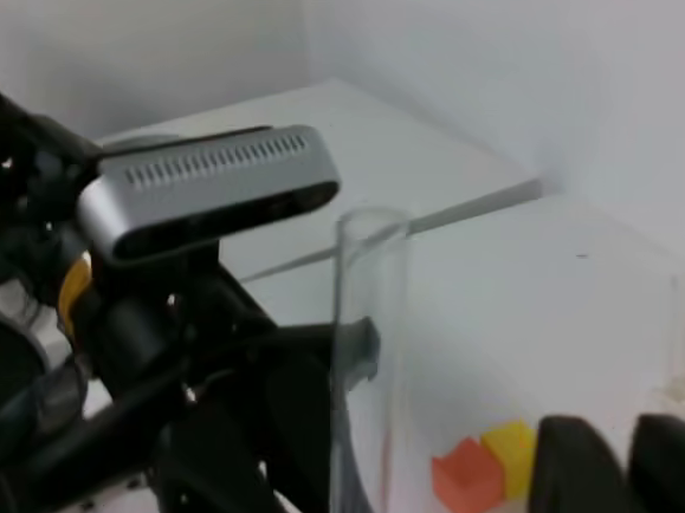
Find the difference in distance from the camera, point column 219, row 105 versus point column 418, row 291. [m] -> 0.77 m farther.
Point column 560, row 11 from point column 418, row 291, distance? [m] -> Around 0.36 m, point to point.
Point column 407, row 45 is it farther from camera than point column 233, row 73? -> no
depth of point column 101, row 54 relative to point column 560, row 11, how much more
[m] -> Close to 0.55 m.
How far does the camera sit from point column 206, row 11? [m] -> That's 1.41 m.
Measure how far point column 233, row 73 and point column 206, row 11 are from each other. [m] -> Estimated: 0.13 m.
